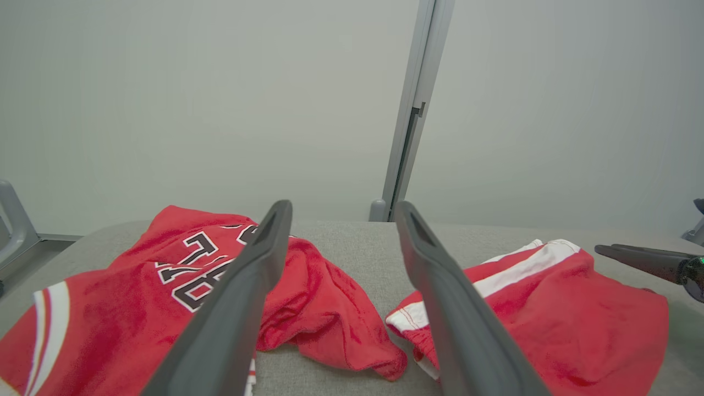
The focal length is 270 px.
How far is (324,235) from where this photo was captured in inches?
15.16

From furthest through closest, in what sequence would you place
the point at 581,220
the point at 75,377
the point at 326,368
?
1. the point at 581,220
2. the point at 326,368
3. the point at 75,377

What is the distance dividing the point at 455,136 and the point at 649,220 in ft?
2.570

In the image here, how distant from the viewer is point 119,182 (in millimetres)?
654

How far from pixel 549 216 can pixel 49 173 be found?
4.464 ft

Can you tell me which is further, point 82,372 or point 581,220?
point 581,220

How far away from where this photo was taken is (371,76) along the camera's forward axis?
58.4 centimetres

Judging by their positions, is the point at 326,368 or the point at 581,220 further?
the point at 581,220

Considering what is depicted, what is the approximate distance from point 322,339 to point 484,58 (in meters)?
0.633

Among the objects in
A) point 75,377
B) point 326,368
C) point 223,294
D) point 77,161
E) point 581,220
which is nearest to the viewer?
point 223,294

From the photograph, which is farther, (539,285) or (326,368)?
(539,285)

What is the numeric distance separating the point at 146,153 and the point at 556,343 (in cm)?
80.2

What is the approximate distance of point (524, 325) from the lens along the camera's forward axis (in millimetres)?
228

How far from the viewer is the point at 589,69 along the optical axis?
23.78 inches

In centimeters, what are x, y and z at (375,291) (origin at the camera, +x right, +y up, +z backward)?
(2.6, -10.9, -28.8)

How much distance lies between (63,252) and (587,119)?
3.473 ft

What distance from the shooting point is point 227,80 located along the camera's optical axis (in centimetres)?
56.5

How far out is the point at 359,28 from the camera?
53.9cm

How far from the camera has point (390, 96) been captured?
60.8 centimetres

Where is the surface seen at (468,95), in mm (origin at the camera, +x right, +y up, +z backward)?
(271, 218, -618)

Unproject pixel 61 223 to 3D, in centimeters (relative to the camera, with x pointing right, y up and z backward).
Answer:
(-79.0, -9.0, -69.6)

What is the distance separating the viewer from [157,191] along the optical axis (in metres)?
0.672

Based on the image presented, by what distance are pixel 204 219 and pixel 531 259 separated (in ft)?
1.367
